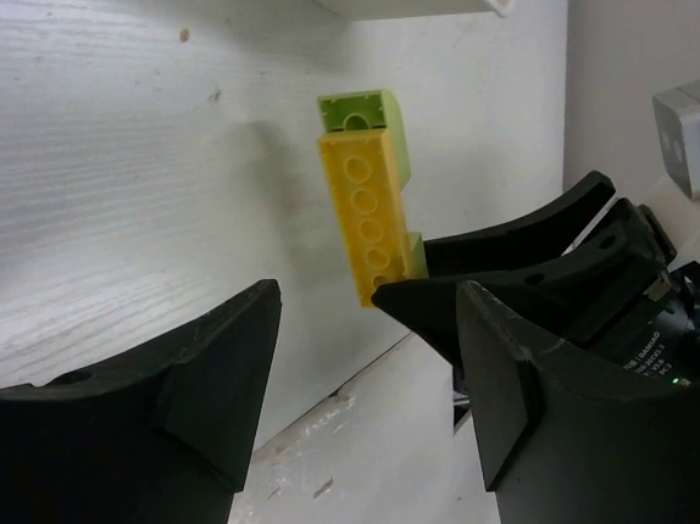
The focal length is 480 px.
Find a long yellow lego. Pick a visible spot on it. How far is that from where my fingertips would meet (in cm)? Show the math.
Where the fingertips would meet: at (374, 290), depth ≈ 14.9 cm
Long yellow lego: at (361, 163), depth ≈ 20.4 cm
Ahead = object depth − fingertip depth = 20.4 − 14.9 = 5.5 cm
Right of the fingertips ≈ -0.8 cm
Down from the fingertips ≈ -4.8 cm
Total distance = √(ahead² + right² + down²) = √(5.5² + (-0.8)² + (-4.8)²) = 7.3 cm
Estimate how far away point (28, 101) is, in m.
0.155
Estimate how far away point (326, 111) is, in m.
0.207
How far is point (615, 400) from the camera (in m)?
0.047
